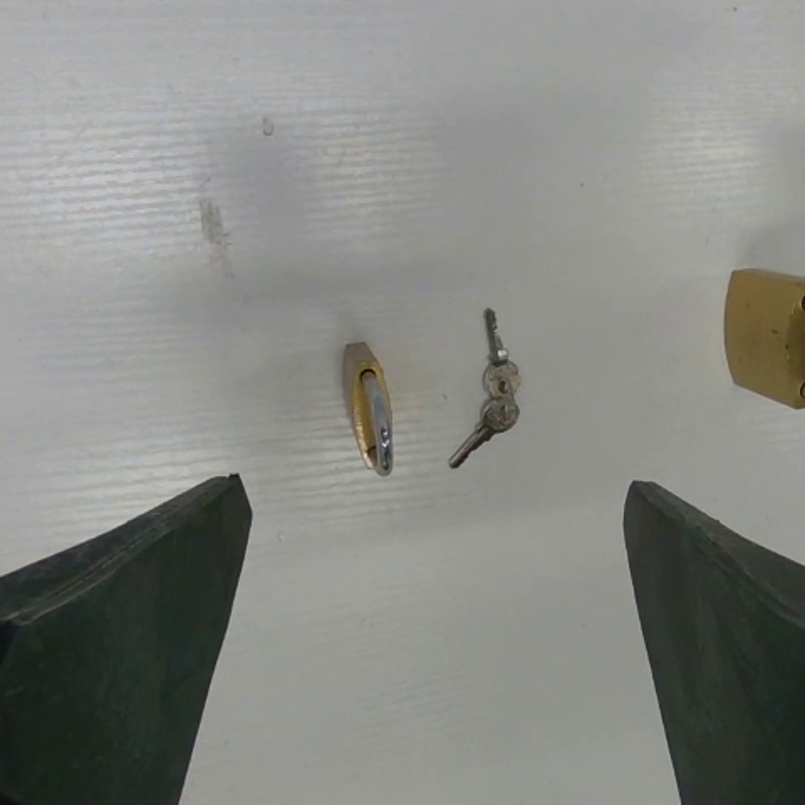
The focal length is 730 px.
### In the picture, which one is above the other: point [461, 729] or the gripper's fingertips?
The gripper's fingertips

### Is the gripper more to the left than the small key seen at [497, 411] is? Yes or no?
Yes

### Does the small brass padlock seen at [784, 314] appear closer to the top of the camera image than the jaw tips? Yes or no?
Yes

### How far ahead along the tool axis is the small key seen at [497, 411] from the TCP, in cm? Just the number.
9

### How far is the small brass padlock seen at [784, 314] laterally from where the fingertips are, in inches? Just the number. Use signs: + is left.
-5

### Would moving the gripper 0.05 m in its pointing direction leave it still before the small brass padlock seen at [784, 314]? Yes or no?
Yes

